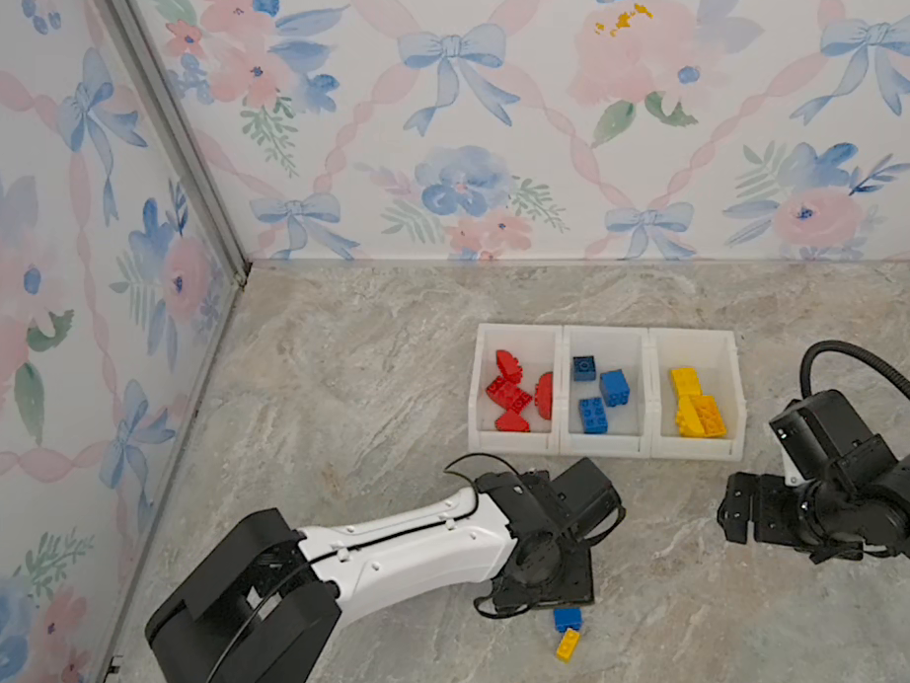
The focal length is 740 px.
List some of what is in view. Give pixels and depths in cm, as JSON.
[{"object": "long red lego brick", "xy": [506, 389], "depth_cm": 105.1}, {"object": "red curved lego brick", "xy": [510, 374], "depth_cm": 106.9}, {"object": "yellow curved lego brick", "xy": [714, 426], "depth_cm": 101.1}, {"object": "yellow long lego brick", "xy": [689, 426], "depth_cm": 100.4}, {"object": "blue lego brick", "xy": [595, 421], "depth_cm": 101.8}, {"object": "small red lego brick", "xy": [513, 421], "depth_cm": 103.2}]
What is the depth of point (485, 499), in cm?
61.1
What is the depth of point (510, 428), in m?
1.032
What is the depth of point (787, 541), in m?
0.691
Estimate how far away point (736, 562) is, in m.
0.913
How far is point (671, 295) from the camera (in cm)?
119.7
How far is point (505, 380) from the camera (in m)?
1.066
